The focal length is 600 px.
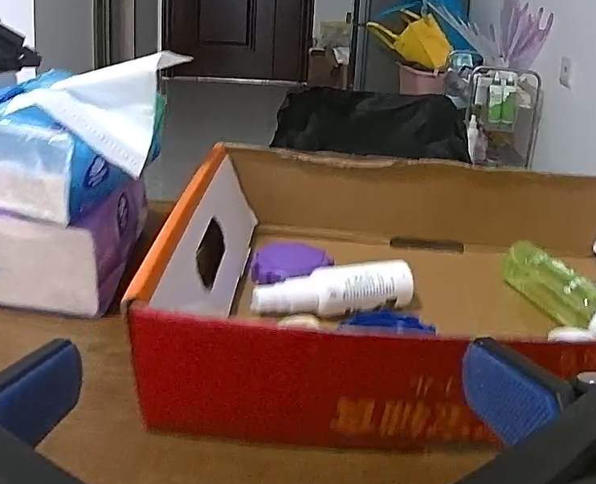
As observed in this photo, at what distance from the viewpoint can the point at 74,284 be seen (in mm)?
332

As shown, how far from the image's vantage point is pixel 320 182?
44.2 centimetres

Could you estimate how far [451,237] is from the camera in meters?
0.46

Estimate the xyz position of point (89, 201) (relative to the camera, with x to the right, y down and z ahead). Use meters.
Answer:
(-0.116, -0.022, 0.321)

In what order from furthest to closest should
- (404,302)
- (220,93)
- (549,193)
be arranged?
(220,93) → (549,193) → (404,302)

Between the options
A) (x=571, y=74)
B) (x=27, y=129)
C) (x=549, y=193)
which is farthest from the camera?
(x=571, y=74)

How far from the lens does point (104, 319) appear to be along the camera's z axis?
0.34 metres

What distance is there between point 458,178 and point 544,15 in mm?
1693

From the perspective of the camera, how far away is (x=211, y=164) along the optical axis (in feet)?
1.27

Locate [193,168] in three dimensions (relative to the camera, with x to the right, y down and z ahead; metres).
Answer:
(-0.484, -0.342, 2.758)

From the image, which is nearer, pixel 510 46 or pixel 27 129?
pixel 27 129

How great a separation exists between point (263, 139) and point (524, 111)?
1.66 meters

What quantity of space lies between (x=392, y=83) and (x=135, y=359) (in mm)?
2694

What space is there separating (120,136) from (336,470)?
0.743 ft

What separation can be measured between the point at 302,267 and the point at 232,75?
436.8 centimetres

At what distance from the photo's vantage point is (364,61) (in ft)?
9.22

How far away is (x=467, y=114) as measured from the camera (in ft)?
6.13

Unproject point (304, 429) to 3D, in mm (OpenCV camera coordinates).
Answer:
(3, 83, 257)

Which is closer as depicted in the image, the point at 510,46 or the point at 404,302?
the point at 404,302

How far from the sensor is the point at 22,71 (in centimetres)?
43.0

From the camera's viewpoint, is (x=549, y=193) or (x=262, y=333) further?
(x=549, y=193)

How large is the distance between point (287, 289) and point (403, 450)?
122 mm

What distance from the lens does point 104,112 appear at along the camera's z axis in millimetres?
353
